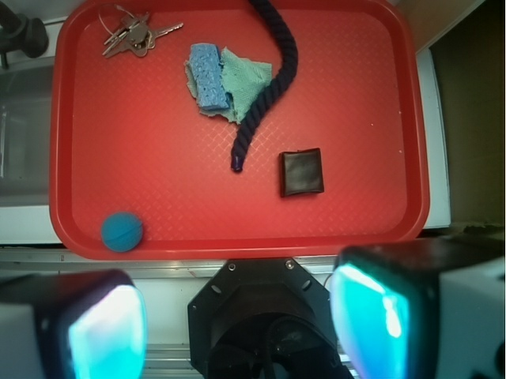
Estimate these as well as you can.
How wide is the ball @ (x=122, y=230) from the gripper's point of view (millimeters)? 37
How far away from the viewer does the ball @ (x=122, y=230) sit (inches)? 9
